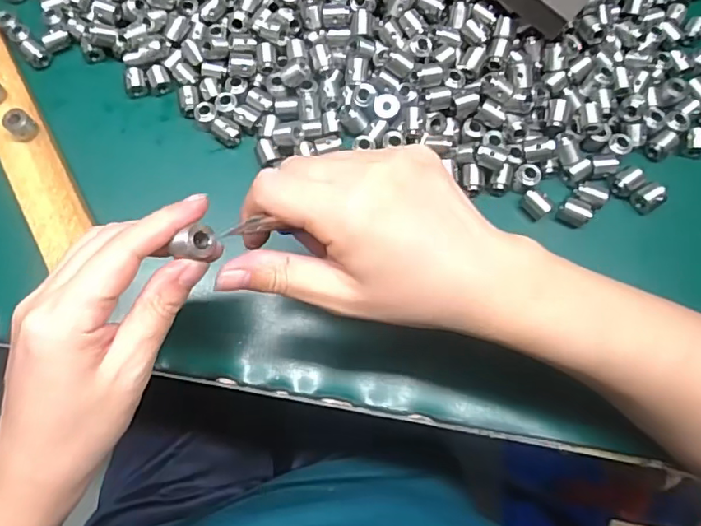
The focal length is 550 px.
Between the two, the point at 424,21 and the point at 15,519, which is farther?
the point at 424,21

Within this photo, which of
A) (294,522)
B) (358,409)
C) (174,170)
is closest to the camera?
(294,522)

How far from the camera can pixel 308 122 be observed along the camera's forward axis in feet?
1.214

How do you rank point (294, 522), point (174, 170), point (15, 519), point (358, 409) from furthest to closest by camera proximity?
point (174, 170) → point (358, 409) → point (294, 522) → point (15, 519)

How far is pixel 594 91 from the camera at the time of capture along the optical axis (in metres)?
0.378

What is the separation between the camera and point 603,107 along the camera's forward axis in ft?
1.216

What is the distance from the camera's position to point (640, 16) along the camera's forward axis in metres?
0.405

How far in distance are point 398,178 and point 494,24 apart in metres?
0.197

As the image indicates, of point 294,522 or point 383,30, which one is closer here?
point 294,522

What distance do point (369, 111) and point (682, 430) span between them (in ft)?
0.807

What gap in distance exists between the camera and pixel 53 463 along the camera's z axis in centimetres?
22.9

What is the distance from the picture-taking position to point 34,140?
35.2 centimetres

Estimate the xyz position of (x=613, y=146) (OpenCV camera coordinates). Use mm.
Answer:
(179, -83, 378)

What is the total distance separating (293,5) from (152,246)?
230 millimetres

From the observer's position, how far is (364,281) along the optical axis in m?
0.238

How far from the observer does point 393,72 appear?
36.4 cm

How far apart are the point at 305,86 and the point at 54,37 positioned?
0.193 meters

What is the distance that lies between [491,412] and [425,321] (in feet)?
0.407

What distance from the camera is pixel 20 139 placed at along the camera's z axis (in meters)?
0.347

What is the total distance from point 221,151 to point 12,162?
13.7 cm

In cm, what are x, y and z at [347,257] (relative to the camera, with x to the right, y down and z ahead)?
(-0.2, -0.5, 23.5)

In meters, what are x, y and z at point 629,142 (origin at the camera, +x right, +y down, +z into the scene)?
(0.190, -0.085, 0.377)

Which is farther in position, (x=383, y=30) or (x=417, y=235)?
(x=383, y=30)
